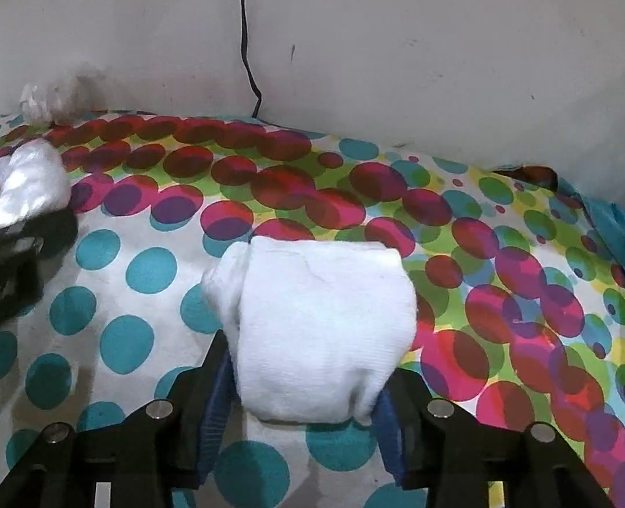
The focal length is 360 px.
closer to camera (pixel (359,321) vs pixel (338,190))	Pixel (359,321).
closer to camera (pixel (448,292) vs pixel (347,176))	Pixel (448,292).
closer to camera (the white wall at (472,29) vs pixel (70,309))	Pixel (70,309).
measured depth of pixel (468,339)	13.4cm.
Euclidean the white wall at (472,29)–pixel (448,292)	14.0cm.
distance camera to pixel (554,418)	11.2cm.
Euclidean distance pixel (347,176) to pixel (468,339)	10.6cm.
